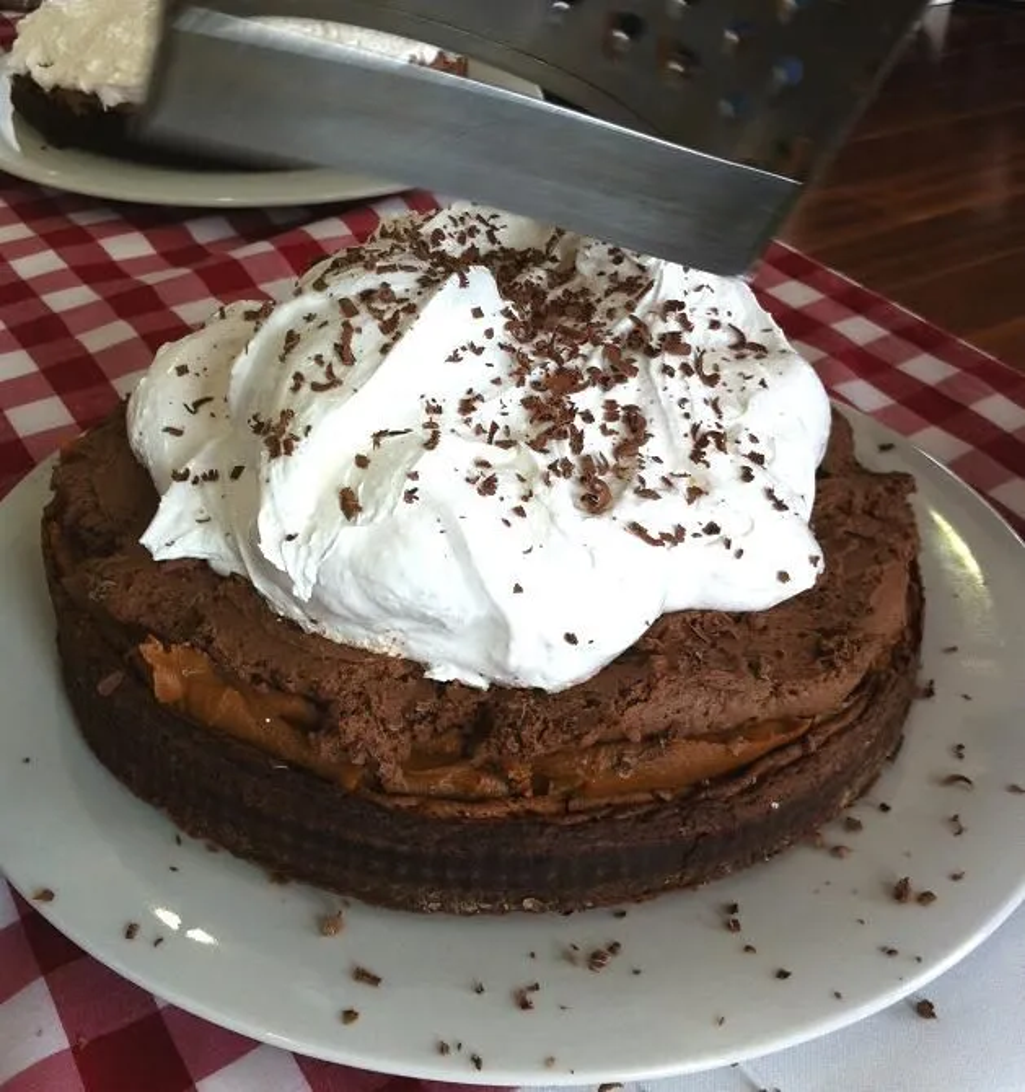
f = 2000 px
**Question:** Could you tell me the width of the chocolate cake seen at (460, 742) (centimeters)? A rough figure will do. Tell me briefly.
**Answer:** Somewhere near 22 cm.

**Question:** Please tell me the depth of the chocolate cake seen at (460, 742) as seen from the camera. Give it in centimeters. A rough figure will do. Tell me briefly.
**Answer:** Maybe 51 cm.

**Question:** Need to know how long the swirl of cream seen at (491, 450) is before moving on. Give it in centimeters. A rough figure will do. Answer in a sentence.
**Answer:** It's 18 cm long.

